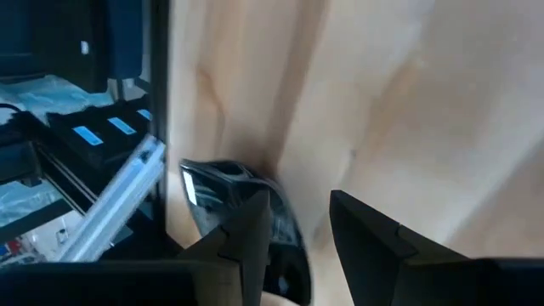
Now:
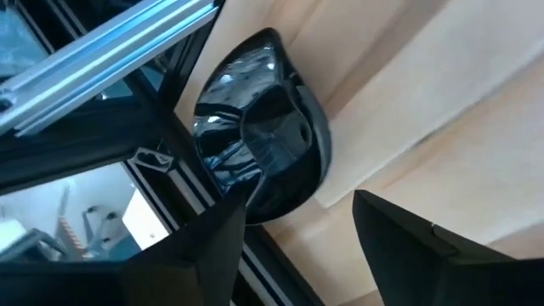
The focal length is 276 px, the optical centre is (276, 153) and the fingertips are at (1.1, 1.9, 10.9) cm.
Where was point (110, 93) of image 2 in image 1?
[117, 238]
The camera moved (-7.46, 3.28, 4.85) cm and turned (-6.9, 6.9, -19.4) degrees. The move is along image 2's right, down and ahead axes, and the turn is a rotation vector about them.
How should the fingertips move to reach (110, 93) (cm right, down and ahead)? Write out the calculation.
Same point in image 1: (117, 238)
Lens distortion: small
Without the rotation = (117, 238) rotated by (6.9, -6.9, 19.4) degrees = (58, 142)
Shift in x = 58 - 110 = -52 px
Pixels from centre = 58 - 276 = -218 px
Depth = (focal length * move right - pixels from centre * move ahead) / shift = (276 * (-7.46) - (-218) * 4.85) / (-52) = (-2058.96 - (-1057.3)) / (-52) = -1001.66 / (-52) = 19.3 cm
Right of the camera ~ -11.8 cm
Down from the camera ~ -4.2 cm
From the fingertips = (right, down, depth) - fingertips = (-11.8, -4.2, 19.3) - (1.1, 1.9, 10.9) = (-12.9, -6.1, 8.4) cm
If I closed now, would that point be between the fingertips? no
